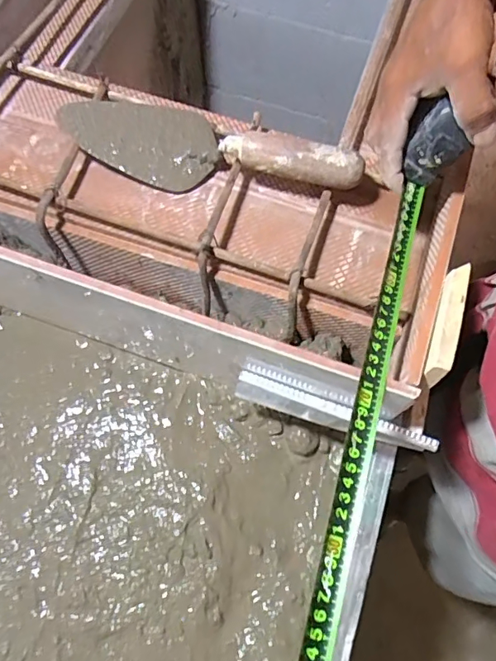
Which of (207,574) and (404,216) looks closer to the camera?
(404,216)

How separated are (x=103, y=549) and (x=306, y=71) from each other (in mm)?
969

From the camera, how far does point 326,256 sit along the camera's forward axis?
461mm

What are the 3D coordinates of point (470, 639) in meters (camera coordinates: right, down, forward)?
(0.472, 0.656, 1.029)

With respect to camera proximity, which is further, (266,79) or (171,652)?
(266,79)

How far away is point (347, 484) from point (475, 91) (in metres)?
0.275

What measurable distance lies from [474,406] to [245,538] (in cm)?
24.9

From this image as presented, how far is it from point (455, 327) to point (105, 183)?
1.182 ft

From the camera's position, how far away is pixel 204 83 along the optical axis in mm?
1119

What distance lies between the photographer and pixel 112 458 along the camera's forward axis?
0.477 metres

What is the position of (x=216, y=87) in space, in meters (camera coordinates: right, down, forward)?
(-0.074, -0.564, 1.124)

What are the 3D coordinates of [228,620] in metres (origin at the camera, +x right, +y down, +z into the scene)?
(-0.017, 0.260, 0.436)

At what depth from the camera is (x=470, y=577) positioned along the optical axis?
60.9 cm

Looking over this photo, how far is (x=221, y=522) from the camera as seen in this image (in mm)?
461

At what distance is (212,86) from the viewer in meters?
1.129

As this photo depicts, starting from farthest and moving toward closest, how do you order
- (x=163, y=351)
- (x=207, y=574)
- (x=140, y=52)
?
(x=140, y=52)
(x=163, y=351)
(x=207, y=574)

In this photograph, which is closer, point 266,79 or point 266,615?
point 266,615

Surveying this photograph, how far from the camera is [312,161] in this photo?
1.421 ft

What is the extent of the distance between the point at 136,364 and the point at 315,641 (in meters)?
0.313

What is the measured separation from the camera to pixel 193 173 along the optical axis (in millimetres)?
484

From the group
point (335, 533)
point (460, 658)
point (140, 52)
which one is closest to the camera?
point (335, 533)

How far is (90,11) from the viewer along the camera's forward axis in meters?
0.600

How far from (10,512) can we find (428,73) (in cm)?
50.6
